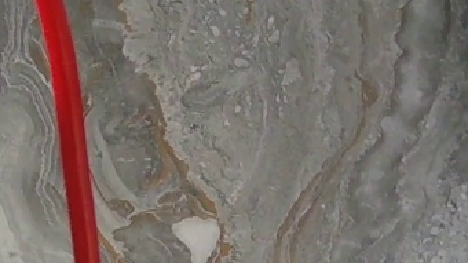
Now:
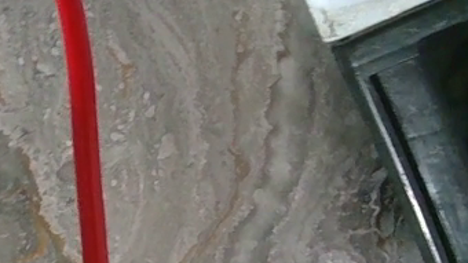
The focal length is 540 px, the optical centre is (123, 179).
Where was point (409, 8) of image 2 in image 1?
out of view
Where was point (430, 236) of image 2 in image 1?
out of view
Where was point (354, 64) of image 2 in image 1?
out of view
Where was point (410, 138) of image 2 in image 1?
out of view
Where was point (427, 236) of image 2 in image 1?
out of view
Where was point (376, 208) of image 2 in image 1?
out of view
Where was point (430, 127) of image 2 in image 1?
out of view
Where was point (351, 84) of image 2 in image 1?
out of view
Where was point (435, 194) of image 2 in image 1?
out of view
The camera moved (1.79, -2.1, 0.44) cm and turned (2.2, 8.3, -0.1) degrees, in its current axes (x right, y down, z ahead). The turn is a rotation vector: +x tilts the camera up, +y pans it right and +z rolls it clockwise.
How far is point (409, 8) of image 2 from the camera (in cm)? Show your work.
Match in image 1: out of view, so can't triangulate
Estimated depth ≈ 18.5 cm
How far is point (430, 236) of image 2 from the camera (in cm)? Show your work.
Match in image 1: out of view, so can't triangulate
Estimated depth ≈ 21.4 cm
